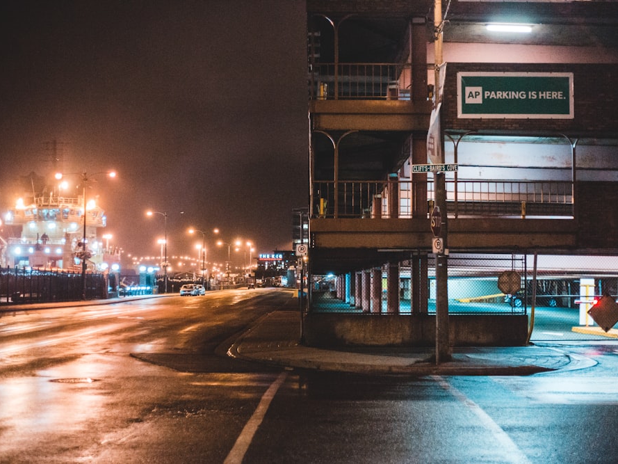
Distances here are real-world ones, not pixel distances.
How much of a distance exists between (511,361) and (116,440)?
9.19 metres

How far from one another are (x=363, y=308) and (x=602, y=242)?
15.1 metres

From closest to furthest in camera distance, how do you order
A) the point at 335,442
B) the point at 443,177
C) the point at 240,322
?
the point at 335,442 < the point at 443,177 < the point at 240,322

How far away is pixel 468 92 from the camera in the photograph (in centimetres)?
1637

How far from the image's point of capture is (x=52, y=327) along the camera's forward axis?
24.3 m

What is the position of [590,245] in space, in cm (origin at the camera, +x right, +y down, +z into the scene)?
(751, 37, 1646)

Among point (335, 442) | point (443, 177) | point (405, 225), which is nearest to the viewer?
point (335, 442)

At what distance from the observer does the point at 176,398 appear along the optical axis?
961 centimetres

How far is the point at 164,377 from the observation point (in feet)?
38.8

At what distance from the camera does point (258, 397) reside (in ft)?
31.7

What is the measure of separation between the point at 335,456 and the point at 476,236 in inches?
426

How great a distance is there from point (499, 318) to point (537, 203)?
3969mm

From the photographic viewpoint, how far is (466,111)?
16.4 m

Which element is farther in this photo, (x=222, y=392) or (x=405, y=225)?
(x=405, y=225)

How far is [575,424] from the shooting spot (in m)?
7.83

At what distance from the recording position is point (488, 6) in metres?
17.2

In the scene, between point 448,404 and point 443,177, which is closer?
point 448,404

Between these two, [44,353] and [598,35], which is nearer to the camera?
[44,353]

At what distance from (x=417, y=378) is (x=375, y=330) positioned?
449 centimetres

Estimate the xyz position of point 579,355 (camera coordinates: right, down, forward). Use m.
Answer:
(6.61, 3.01, 15.08)

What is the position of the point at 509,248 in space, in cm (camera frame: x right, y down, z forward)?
(539, 45, 1659)

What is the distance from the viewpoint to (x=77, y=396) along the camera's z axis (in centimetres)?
965

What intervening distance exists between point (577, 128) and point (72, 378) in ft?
44.5
